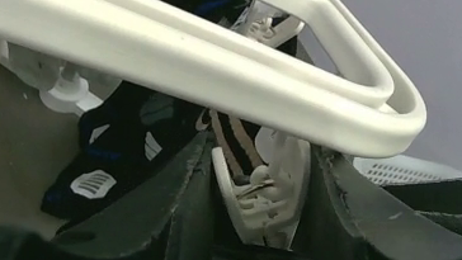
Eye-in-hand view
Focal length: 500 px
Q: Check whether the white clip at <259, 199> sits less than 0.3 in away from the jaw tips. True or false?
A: false
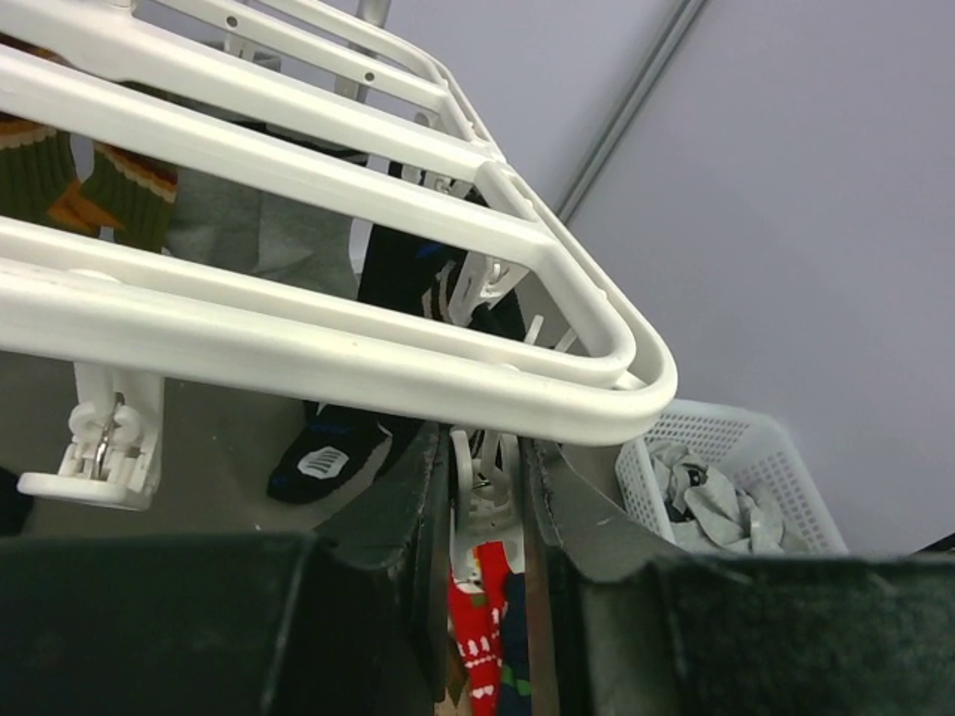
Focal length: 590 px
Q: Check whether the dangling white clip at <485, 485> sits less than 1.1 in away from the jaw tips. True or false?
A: true
